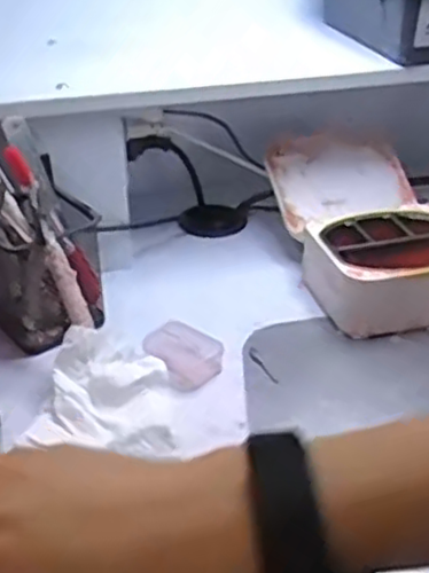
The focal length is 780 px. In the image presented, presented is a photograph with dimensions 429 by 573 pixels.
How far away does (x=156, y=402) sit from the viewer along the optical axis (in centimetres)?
53.2

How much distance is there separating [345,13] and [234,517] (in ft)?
1.94

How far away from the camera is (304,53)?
772 mm

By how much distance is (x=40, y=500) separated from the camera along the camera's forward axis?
26.5 centimetres

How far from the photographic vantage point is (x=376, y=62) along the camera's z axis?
2.254ft

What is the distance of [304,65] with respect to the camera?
78.3cm

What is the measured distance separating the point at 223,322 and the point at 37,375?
171mm

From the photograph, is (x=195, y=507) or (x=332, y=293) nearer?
(x=195, y=507)

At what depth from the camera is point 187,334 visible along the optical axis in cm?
58.3

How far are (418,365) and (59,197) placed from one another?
0.30 metres

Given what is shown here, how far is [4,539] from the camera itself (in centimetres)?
25.7

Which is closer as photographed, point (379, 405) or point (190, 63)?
point (379, 405)

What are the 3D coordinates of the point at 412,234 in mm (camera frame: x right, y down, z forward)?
(162, -43, 641)

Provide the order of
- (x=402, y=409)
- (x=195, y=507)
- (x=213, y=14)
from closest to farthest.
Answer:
(x=195, y=507), (x=402, y=409), (x=213, y=14)

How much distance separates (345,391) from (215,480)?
0.992ft

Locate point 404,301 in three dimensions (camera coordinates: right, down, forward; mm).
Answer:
(143, 12, 593)

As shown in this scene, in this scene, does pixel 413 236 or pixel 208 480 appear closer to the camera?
pixel 208 480

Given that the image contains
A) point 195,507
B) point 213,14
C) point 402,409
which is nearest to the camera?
point 195,507

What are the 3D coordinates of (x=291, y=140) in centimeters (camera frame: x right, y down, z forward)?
(7.6, -14.4, 76.8)

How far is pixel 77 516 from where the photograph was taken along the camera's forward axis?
262 mm

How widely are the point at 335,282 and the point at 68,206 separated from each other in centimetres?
21.7

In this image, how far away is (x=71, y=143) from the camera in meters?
0.63

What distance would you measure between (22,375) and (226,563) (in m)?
0.35
